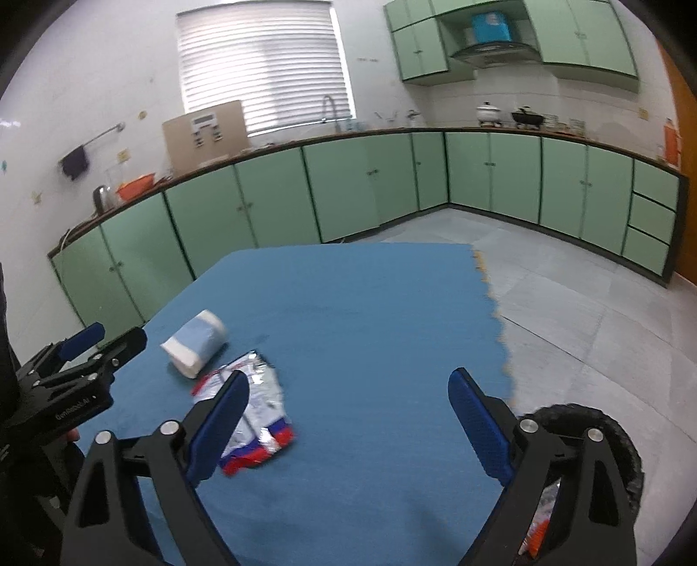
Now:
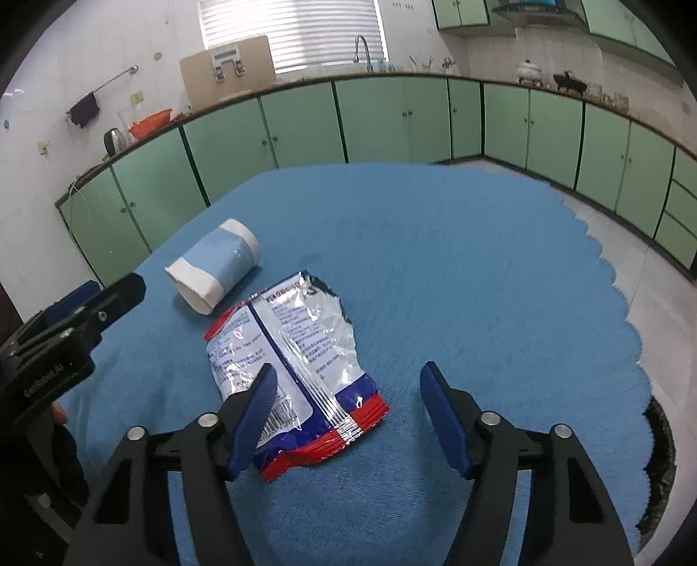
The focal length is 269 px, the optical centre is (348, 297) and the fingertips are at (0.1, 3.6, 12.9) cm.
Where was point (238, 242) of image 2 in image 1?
[211, 329]
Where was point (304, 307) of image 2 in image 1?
[253, 374]
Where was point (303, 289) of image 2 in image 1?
[254, 362]
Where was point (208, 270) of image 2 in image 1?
[192, 348]
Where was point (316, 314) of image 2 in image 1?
[261, 379]
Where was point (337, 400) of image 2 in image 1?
[268, 429]
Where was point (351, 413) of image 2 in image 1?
[275, 436]
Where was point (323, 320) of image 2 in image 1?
[264, 383]
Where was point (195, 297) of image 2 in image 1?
[184, 366]
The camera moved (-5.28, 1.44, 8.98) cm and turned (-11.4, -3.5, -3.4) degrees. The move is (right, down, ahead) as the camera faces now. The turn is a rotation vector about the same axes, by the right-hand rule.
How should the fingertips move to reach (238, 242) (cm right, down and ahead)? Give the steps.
Match in image 1: (211, 329)
Lens distortion: too large to triangulate
Estimated depth ~ 19.6 cm
Right of the camera ~ -8.7 cm
Down from the camera ~ -4.3 cm
Offset = (right, down, depth) - fingertips = (-8.7, -4.3, 19.6) - (0.1, 3.6, 12.9) = (-8.8, -7.9, 6.7) cm
If I closed now, would that point be between the fingertips? no
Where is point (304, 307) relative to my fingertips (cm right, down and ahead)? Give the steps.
Match in image 1: (253, 374)
Lens distortion: too large to triangulate
Estimated depth ~ 16.1 cm
Right of the camera = (x - centre x) * depth / focal length = (304 - 348) * 16.1 / 269 = -2.6 cm
Down from the camera = (y - centre y) * depth / focal length = (307 - 297) * 16.1 / 269 = 0.6 cm
Offset = (right, down, depth) - fingertips = (-2.6, 0.6, 16.1) - (0.1, 3.6, 12.9) = (-2.7, -3.0, 3.2) cm
If I closed now, would that point be between the fingertips? no
